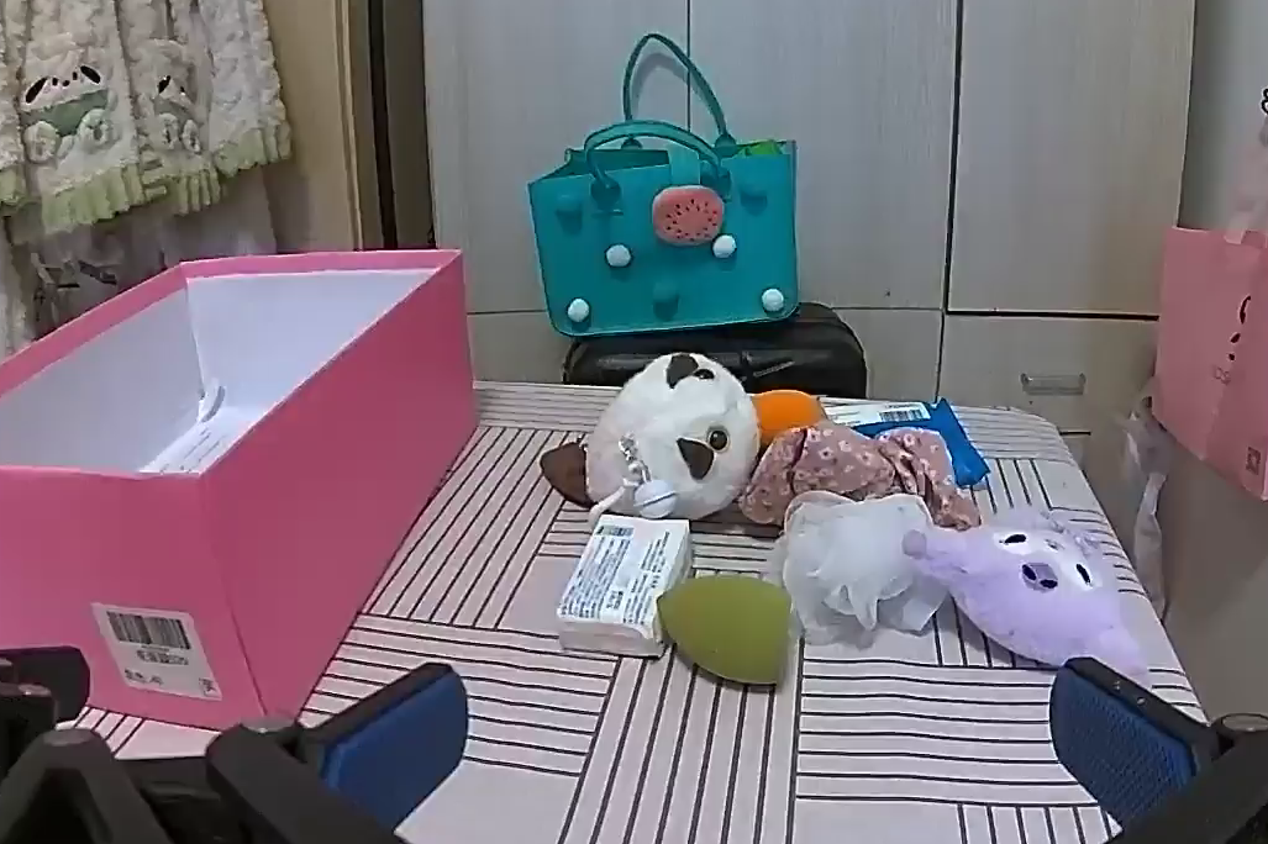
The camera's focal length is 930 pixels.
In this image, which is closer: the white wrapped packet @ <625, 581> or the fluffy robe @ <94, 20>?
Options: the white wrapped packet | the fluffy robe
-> the white wrapped packet
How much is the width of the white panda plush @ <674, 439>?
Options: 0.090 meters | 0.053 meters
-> 0.090 meters
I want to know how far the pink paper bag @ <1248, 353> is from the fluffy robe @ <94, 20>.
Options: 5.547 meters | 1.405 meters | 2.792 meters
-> 1.405 meters
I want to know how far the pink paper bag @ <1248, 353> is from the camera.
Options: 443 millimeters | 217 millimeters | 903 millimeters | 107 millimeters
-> 903 millimeters
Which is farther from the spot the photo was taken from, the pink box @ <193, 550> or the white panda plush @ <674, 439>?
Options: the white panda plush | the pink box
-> the white panda plush
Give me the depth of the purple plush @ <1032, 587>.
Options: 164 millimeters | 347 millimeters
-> 347 millimeters
